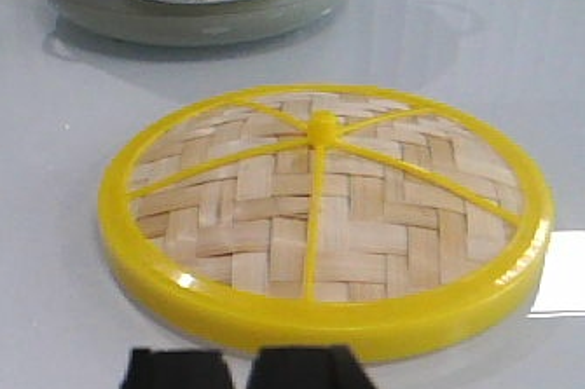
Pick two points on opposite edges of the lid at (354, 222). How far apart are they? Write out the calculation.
Real size ≈ 20.5 cm
Edge pixels: (101, 203), (546, 237)
Size in pixels = √((546 − 101)² + (237 − 203)²) = 446 px
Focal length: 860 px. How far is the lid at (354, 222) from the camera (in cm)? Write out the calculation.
Depth = focal length × real size / size in pixels = 860 × 20.5 / 446 = 39.5 cm
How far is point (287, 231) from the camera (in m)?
0.370
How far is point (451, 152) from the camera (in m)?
0.427
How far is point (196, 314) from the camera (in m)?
0.351
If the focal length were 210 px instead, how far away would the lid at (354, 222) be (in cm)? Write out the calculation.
Depth = focal length × real size / size in pixels = 210 × 20.5 / 446 = 9.7 cm
